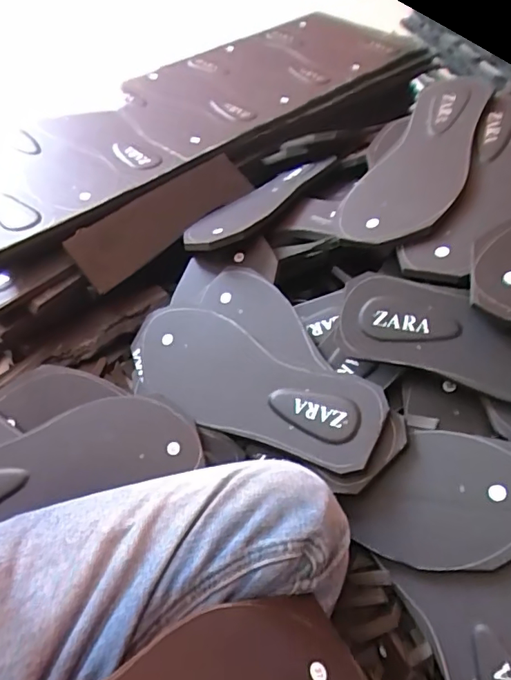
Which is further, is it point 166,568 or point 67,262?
point 67,262

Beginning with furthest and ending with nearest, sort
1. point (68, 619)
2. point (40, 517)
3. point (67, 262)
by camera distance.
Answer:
point (67, 262), point (40, 517), point (68, 619)

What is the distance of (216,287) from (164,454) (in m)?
0.18

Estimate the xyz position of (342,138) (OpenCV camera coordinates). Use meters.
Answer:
(0.106, -0.246, 0.630)

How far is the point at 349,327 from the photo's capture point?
1.450ft

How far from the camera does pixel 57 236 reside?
542 millimetres

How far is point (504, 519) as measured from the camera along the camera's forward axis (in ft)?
1.19

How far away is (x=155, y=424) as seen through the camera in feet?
1.49

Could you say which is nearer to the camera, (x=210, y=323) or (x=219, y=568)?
(x=219, y=568)

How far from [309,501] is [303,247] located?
267 mm

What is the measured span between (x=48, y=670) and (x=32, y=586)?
49mm

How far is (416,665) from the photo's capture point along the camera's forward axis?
36.2 centimetres

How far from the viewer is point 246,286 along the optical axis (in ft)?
1.69

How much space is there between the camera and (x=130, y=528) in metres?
0.34

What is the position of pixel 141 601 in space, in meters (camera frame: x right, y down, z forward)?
(-0.067, 0.154, 0.303)

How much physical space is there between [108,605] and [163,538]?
0.05 metres

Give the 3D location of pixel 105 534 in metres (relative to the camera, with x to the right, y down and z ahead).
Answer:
(-0.097, 0.126, 0.334)

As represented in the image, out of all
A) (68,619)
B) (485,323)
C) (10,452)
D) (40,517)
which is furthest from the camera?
(10,452)

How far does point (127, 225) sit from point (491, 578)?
47.0cm

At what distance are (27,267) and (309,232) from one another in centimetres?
29.7

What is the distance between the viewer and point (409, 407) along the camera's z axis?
1.466ft

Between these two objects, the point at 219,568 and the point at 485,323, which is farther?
the point at 485,323

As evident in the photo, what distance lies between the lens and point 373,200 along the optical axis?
0.49 metres
